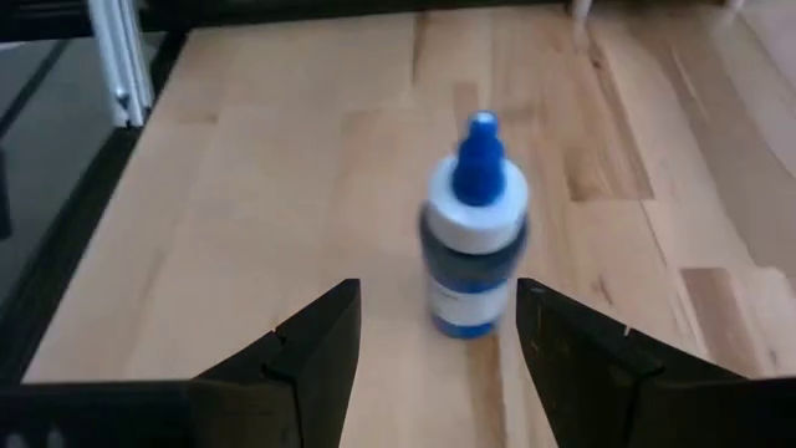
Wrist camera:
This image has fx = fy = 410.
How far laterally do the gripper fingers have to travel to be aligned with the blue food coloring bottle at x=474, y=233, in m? 0.008 m right
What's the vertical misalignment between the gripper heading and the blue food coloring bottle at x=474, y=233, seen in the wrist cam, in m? 0.016 m up
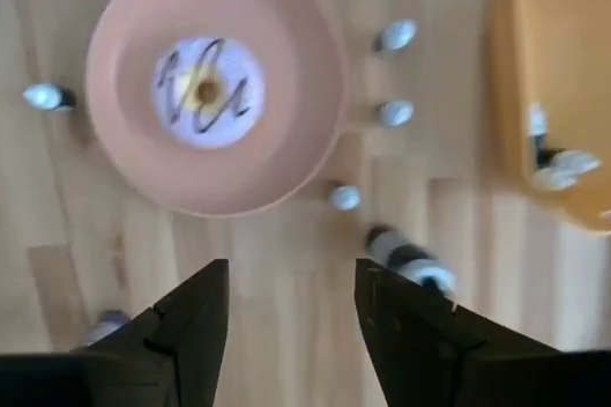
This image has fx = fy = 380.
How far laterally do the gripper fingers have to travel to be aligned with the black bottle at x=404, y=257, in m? 0.089 m right
